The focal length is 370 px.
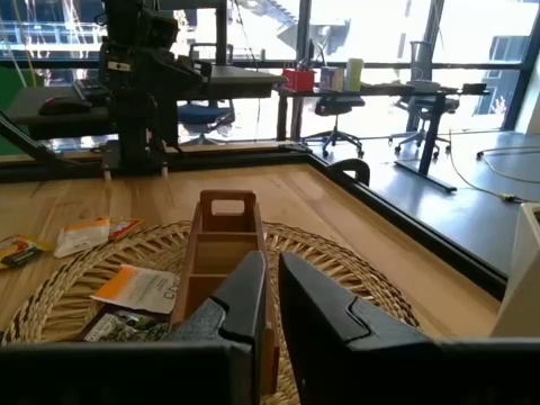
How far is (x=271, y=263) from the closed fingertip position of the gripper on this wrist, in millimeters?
324

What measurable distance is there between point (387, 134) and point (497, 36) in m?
1.606

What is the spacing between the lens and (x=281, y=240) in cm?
48.3

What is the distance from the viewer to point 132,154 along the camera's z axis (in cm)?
67.1

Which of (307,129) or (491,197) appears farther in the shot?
(307,129)

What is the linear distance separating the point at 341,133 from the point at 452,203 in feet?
4.056

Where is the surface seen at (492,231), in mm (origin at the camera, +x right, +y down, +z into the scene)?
(1327, 173, 2285)

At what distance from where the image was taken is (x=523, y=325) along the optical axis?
23.9cm

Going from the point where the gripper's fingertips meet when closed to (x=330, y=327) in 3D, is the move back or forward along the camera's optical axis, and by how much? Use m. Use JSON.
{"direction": "back", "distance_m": 0.044}

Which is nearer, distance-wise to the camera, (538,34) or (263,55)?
(263,55)

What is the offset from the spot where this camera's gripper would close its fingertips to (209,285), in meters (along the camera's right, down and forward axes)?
(-0.051, 0.048, 0.185)

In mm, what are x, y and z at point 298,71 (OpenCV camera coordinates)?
(168, -786, 2210)

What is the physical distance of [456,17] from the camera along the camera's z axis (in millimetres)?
3748

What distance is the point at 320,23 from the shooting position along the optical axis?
339.2 cm

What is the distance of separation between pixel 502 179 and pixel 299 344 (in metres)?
3.568

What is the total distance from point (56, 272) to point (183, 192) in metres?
0.269

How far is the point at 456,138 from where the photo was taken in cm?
416.1

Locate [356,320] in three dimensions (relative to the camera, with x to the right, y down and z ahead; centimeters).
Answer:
(1.5, 2.1, 6.7)

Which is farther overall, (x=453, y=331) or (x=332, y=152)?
(x=332, y=152)

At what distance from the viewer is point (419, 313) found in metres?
0.366

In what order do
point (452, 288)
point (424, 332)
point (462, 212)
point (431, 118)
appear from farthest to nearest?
point (431, 118)
point (462, 212)
point (452, 288)
point (424, 332)

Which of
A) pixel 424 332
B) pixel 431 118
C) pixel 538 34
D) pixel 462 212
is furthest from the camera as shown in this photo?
pixel 538 34

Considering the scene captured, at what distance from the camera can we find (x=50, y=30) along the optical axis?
292.6 cm

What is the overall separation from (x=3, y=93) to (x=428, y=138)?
10.258ft

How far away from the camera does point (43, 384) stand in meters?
0.033

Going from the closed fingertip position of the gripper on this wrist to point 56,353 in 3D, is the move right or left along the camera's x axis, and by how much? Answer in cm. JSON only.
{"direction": "left", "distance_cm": 2.2}

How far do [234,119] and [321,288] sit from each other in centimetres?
314.7
